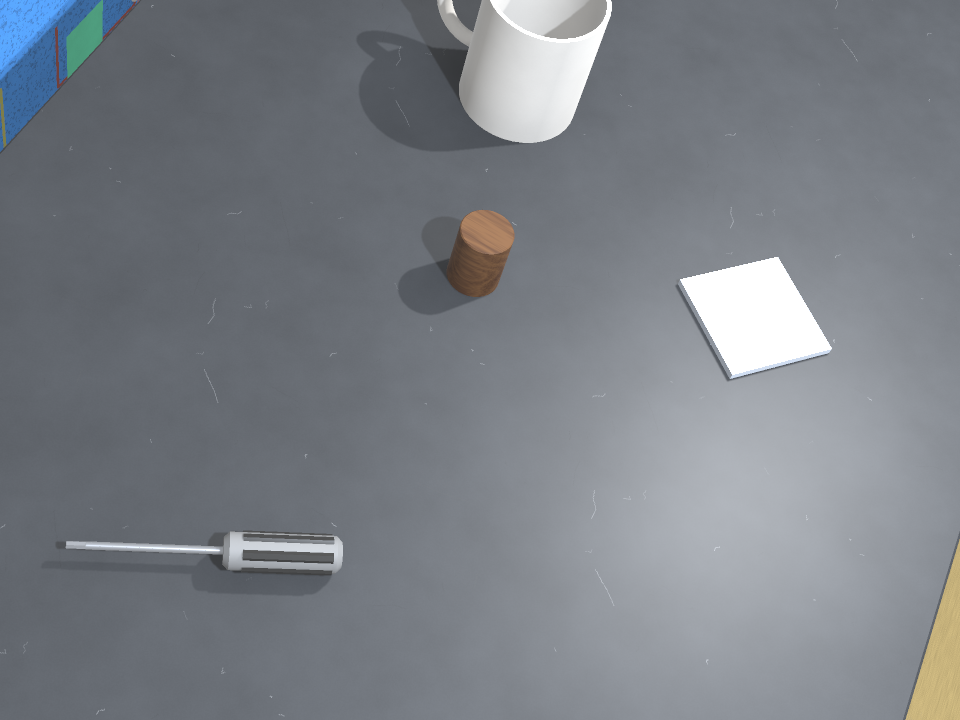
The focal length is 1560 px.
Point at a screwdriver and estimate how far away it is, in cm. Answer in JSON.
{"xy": [254, 551], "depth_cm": 81.6}
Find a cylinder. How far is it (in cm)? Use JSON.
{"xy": [480, 253], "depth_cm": 92.4}
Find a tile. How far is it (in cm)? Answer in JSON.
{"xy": [754, 317], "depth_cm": 99.0}
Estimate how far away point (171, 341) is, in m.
0.900
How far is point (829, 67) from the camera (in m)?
1.139
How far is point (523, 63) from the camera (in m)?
0.979
